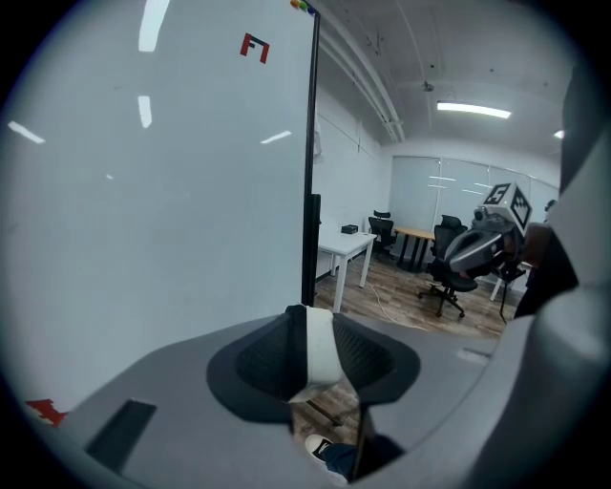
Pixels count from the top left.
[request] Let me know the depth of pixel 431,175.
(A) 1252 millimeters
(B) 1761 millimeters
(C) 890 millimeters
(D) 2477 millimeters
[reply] (D) 2477 millimeters
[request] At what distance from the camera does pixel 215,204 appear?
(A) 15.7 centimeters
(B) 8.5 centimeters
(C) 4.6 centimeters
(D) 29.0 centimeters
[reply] (A) 15.7 centimeters
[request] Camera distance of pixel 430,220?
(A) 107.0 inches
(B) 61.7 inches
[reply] (A) 107.0 inches
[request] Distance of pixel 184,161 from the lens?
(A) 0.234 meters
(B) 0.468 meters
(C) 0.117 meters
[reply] (C) 0.117 meters
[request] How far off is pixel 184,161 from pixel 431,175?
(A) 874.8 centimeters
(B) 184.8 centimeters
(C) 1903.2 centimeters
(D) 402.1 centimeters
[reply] (D) 402.1 centimeters
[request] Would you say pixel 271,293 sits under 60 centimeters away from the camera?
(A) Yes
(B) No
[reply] (A) Yes
